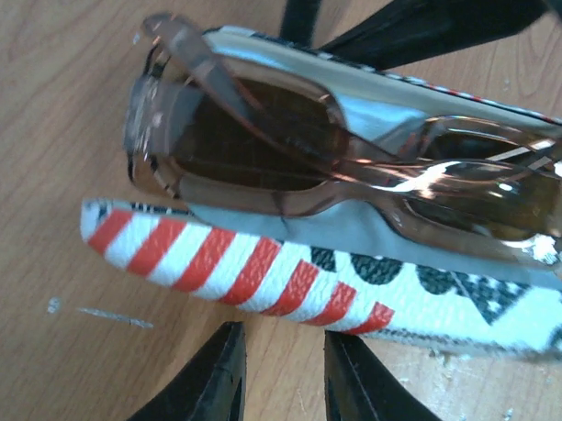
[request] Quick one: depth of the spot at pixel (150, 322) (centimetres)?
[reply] approx. 11.6 cm
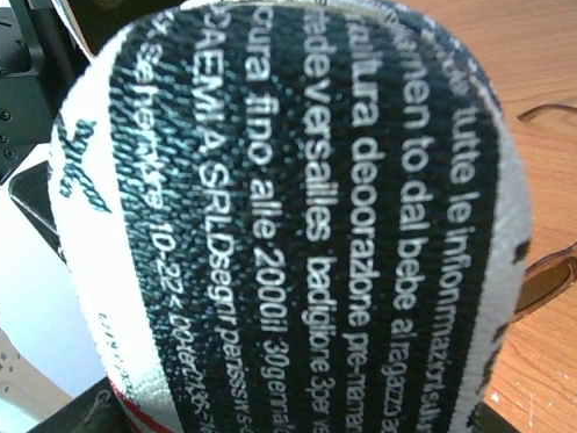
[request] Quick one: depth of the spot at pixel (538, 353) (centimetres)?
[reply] approx. 30.0 cm
